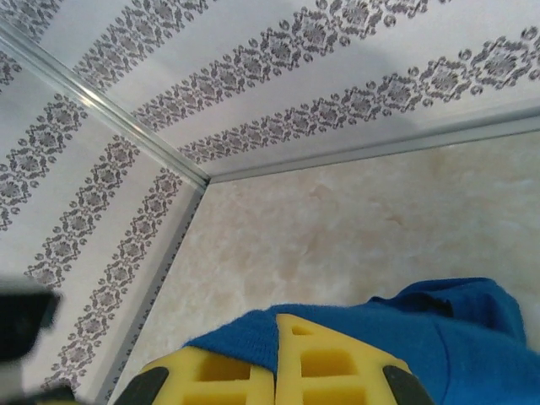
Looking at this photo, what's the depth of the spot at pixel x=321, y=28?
41.7 cm.
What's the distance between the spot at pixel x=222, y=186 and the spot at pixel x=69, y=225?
33.6 cm.
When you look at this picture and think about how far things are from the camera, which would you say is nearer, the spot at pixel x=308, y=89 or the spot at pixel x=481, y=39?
The spot at pixel x=481, y=39.
